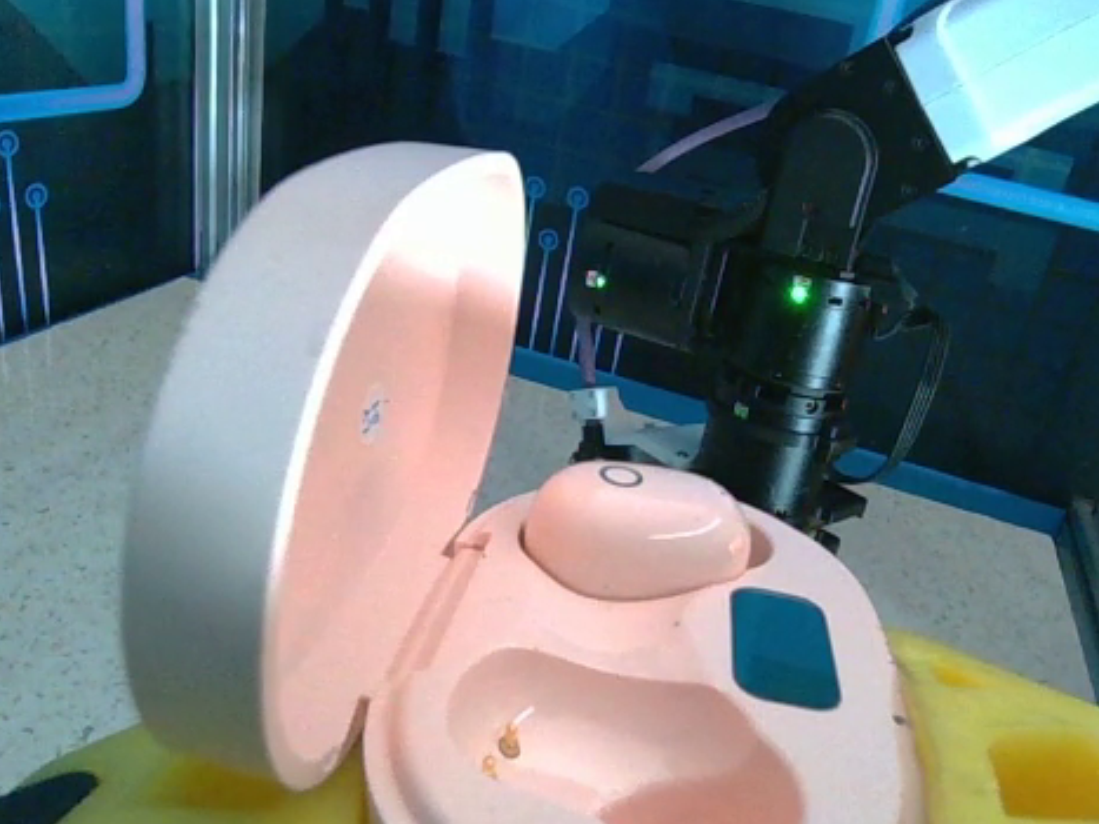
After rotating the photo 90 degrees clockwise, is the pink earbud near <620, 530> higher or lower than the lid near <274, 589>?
lower
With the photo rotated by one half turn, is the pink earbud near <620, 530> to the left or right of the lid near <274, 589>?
left
